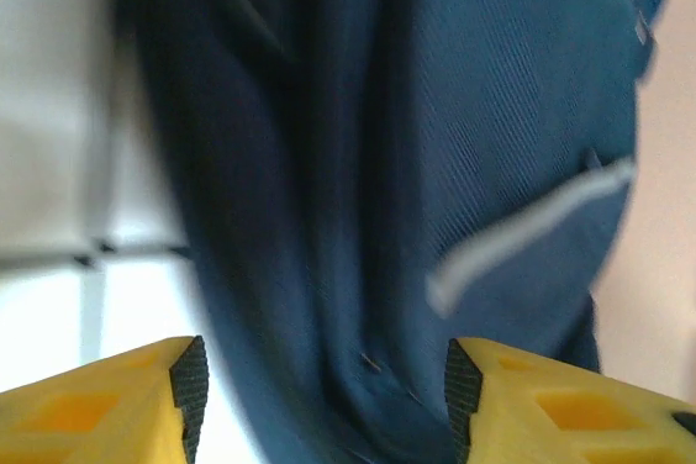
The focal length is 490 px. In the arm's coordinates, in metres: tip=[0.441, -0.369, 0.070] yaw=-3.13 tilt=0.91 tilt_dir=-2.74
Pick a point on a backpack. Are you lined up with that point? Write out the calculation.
Backpack: at (393, 69)
Spot straight below the gripper: (164, 290)
Offset right in the image ~ 0.054 m
Offset up in the image ~ 0.058 m
Image right, in the arm's axes = (cos(yaw), sin(yaw)) = (cos(-3.13), sin(-3.13)) = (-1.000, -0.012)
Image up, in the arm's axes = (-sin(yaw), cos(yaw)) = (0.012, -1.000)
Move = offset right * image right + offset up * image up = 0.054 * (-1.000, -0.012) + 0.058 * (0.012, -1.000) = (-0.053, -0.059) m
New position = tip + move = (0.441, -0.369) + (-0.053, -0.059) = (0.388, -0.428) m
Distance to move = sqrt((-0.053)**2 + (-0.059)**2) = 0.079 m
Lined up (within 0.02 m)? 0.079 >= 0.02, so no
